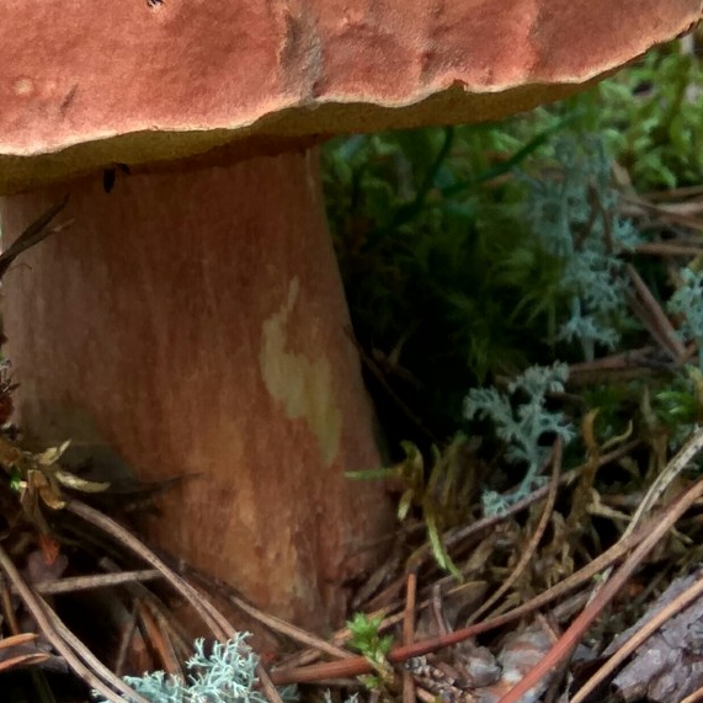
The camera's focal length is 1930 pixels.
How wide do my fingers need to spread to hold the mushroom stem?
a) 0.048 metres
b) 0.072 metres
a

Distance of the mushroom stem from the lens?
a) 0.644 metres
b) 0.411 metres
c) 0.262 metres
c

